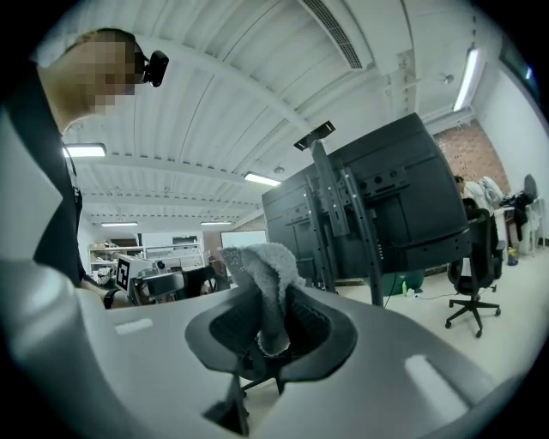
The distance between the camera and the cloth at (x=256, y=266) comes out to 0.1 m.
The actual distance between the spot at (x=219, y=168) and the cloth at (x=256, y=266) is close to 2.7 m.
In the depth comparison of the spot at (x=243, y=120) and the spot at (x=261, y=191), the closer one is the spot at (x=243, y=120).
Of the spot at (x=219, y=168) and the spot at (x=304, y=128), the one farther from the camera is the spot at (x=219, y=168).
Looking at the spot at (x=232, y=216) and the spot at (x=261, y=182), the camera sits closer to the spot at (x=261, y=182).
